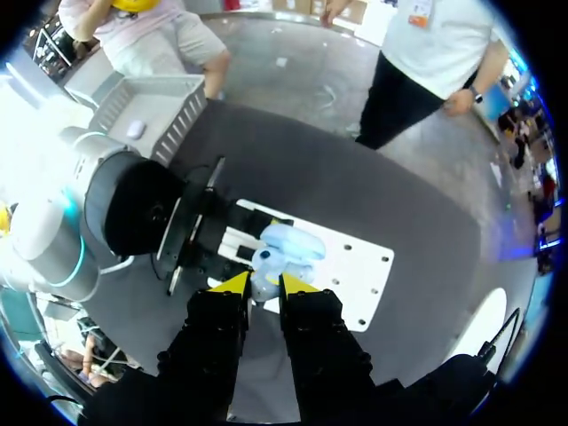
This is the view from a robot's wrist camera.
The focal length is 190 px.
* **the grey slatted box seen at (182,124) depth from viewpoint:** 31 cm
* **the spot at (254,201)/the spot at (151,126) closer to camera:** The spot at (254,201)
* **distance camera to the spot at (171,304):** 28 cm
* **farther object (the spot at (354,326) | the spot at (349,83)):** The spot at (349,83)
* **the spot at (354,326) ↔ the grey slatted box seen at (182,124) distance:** 49 cm
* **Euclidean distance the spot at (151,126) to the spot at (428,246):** 69 cm
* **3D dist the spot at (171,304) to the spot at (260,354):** 19 cm
